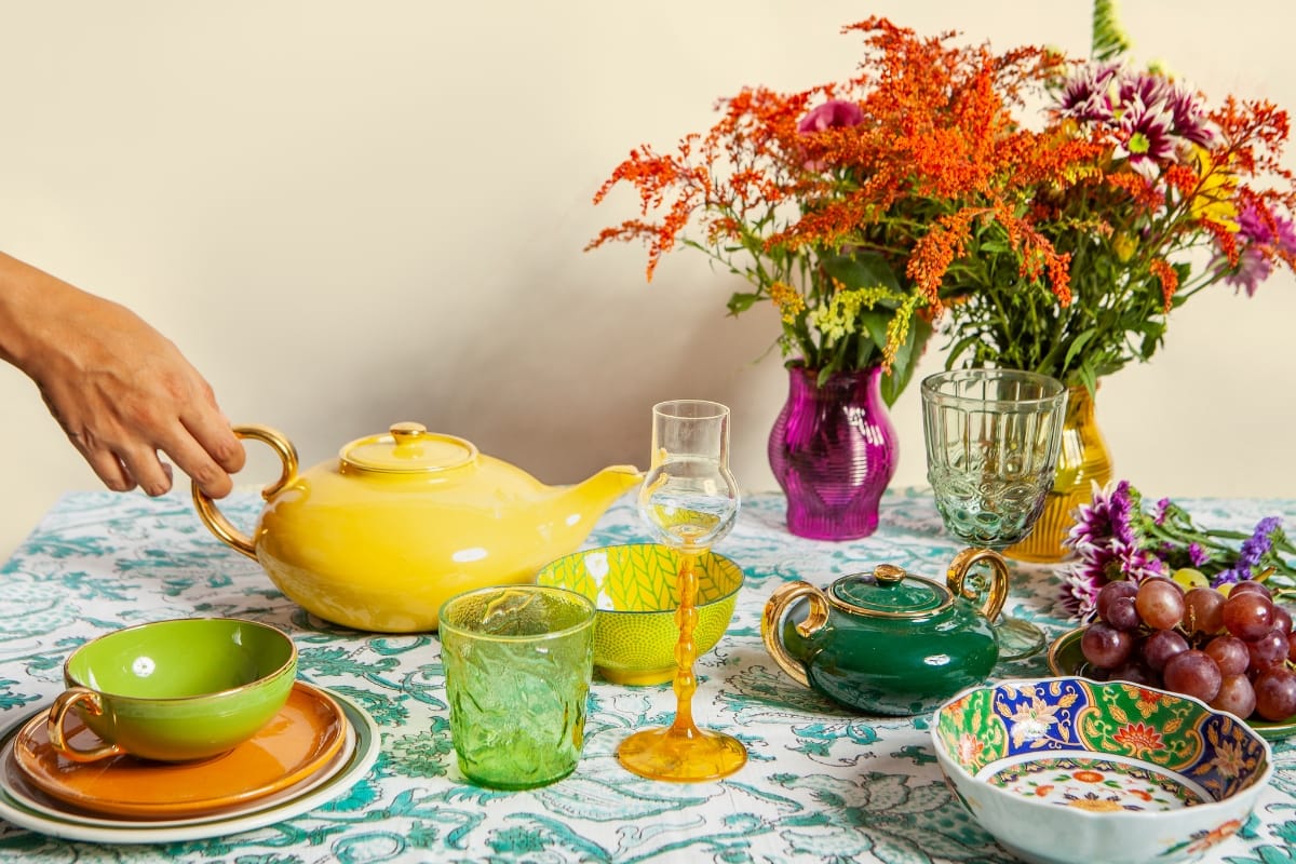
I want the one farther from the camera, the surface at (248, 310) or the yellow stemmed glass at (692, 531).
the surface at (248, 310)
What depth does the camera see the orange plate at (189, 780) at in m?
0.98 metres
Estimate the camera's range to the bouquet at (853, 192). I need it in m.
1.30 metres
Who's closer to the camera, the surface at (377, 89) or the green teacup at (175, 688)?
the green teacup at (175, 688)
